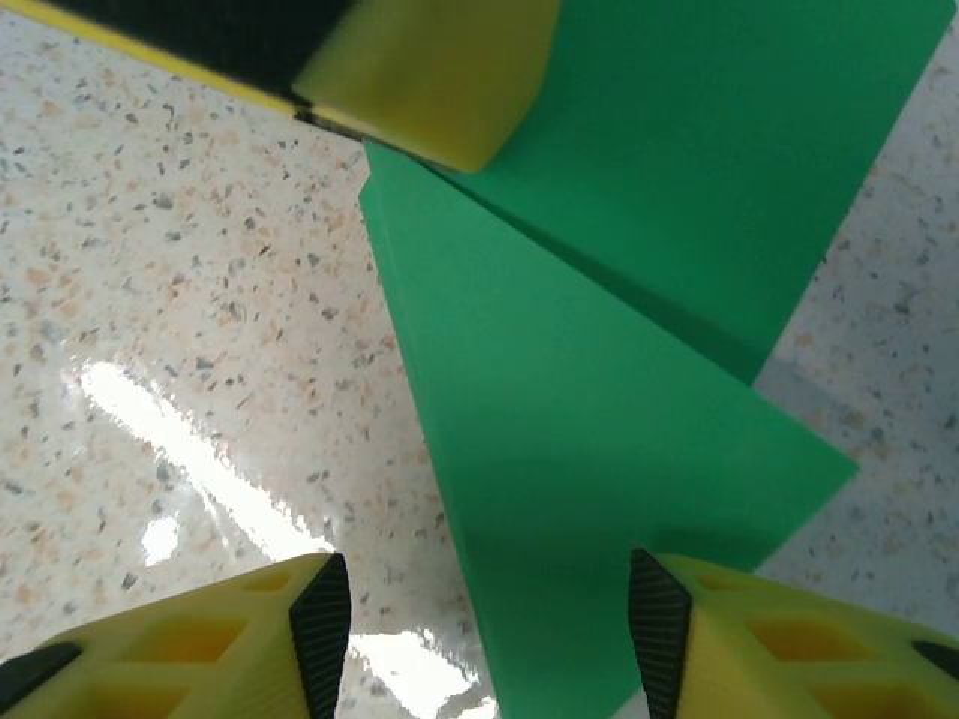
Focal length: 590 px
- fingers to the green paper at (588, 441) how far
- 3.7 cm
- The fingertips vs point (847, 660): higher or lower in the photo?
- higher
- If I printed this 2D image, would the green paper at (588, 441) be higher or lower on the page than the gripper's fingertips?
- higher
